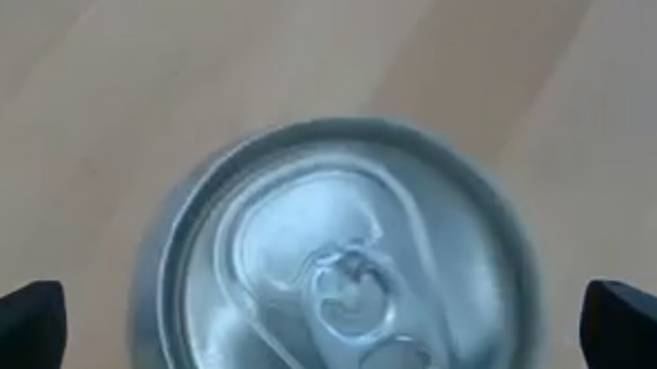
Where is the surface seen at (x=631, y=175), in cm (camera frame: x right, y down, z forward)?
(10.1, -0.3, 25.2)

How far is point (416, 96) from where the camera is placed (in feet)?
0.800

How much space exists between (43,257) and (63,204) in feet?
0.056

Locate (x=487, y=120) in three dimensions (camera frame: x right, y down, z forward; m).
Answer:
(0.052, -0.021, 0.247)

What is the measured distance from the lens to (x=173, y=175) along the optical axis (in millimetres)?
221

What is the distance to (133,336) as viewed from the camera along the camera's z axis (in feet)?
0.678

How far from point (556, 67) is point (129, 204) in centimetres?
15.2

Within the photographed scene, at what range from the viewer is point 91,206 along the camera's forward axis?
213 millimetres

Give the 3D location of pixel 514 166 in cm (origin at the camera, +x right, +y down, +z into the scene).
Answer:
(6.0, -0.6, 24.5)

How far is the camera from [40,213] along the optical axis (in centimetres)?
21.0

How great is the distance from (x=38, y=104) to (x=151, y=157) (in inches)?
1.56

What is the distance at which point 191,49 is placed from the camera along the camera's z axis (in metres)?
0.232

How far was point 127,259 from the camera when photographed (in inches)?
8.33

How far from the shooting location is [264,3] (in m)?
0.241

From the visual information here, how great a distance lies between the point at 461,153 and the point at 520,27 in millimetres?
54

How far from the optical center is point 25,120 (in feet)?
0.706

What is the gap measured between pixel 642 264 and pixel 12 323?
0.213 meters

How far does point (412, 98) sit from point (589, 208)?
6.9cm
